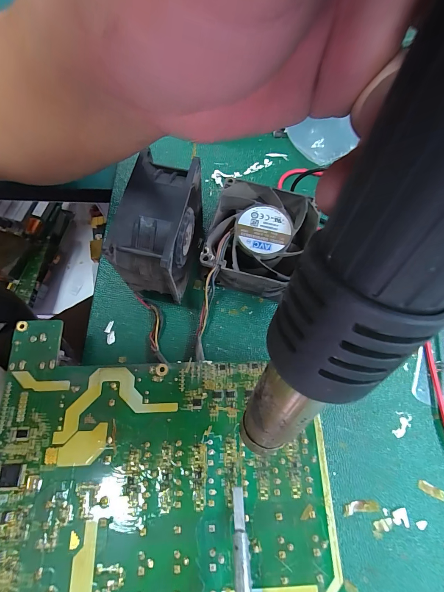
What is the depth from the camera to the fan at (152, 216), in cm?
20.6
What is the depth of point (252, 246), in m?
0.21
